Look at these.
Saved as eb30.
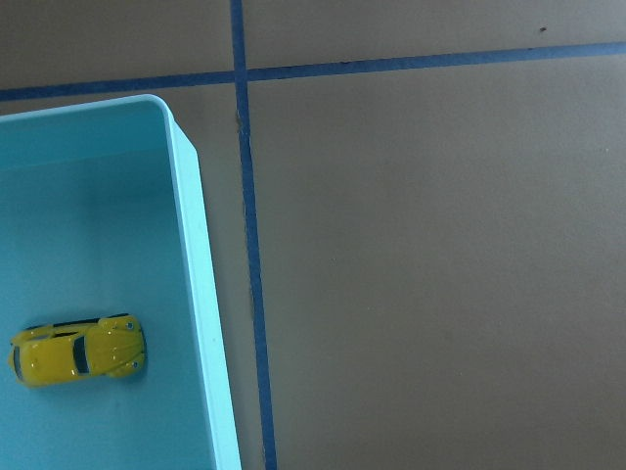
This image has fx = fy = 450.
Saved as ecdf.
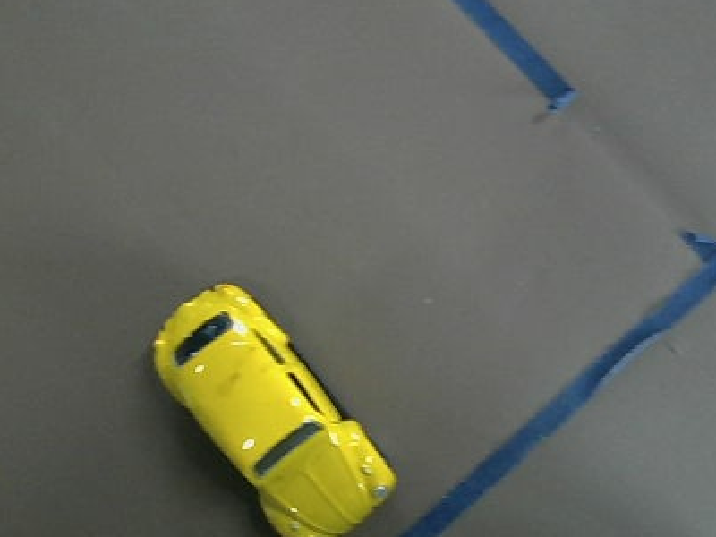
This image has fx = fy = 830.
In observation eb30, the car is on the left.
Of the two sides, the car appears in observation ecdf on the left.
